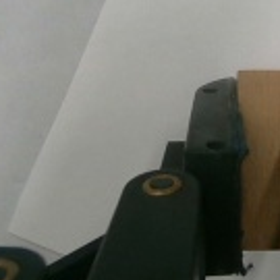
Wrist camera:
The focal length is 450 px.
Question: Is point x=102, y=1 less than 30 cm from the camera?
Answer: Yes.

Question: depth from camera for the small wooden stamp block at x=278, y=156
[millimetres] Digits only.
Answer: 95

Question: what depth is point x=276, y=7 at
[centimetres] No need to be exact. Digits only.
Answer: 13

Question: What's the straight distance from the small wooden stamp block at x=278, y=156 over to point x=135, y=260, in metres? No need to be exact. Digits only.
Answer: 0.05

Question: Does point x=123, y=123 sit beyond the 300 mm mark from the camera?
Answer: No.

